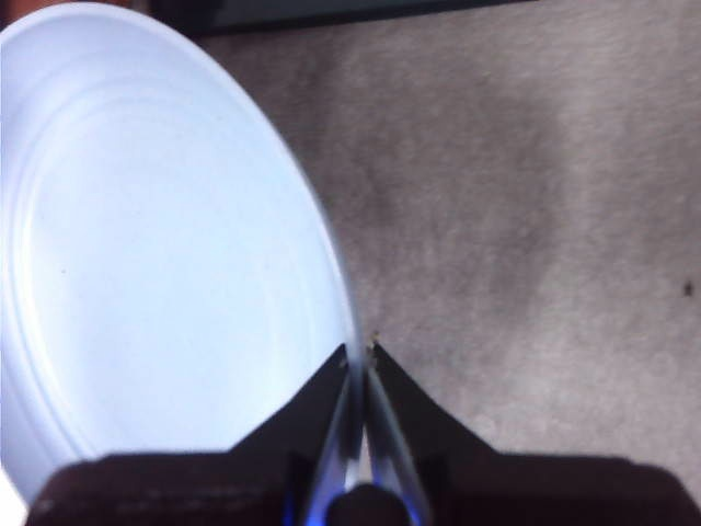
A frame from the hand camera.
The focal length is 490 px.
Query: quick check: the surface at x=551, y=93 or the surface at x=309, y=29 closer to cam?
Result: The surface at x=551, y=93
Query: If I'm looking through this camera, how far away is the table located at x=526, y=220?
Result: 8.1 inches
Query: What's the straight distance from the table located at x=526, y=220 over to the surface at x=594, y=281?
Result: 1.4 inches
